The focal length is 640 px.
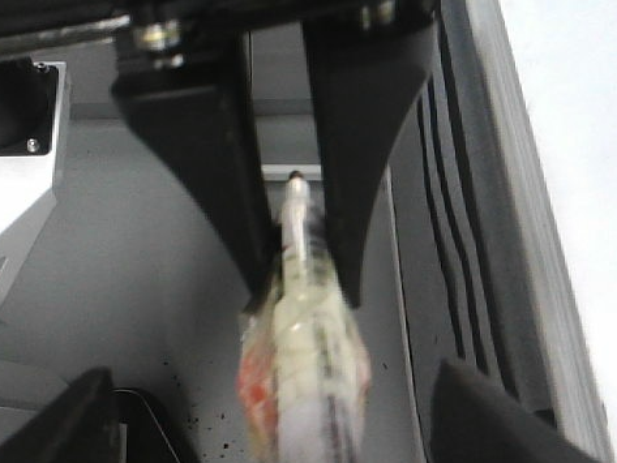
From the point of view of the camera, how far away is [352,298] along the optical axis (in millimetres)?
155

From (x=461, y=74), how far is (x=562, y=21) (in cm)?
10.0

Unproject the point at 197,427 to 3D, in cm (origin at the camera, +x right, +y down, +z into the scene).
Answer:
(-18.9, 33.3, 108.0)

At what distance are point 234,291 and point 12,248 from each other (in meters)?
0.760

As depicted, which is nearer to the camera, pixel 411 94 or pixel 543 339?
pixel 411 94

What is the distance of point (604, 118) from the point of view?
1.030 ft

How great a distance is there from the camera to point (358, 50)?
0.374ft

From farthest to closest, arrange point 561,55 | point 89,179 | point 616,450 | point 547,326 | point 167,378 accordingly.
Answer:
1. point 89,179
2. point 167,378
3. point 561,55
4. point 547,326
5. point 616,450

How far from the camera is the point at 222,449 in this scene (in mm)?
1064

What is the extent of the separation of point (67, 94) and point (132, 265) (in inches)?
30.78

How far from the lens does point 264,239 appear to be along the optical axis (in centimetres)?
14.3

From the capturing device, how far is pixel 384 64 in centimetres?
11.6

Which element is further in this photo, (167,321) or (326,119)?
(167,321)

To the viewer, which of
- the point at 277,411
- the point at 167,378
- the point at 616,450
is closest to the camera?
the point at 277,411

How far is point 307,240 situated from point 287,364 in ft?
0.118

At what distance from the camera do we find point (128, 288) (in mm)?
1199

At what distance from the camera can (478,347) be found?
0.482 meters

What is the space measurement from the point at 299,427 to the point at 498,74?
1.029 feet

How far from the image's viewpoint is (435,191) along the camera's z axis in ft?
1.890

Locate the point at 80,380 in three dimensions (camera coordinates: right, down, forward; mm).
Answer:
(-37, 24, 101)

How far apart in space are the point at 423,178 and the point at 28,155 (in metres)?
0.353

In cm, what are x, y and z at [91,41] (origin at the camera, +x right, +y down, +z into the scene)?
(-3.9, -3.5, 11.6)

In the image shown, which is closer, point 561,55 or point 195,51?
point 195,51
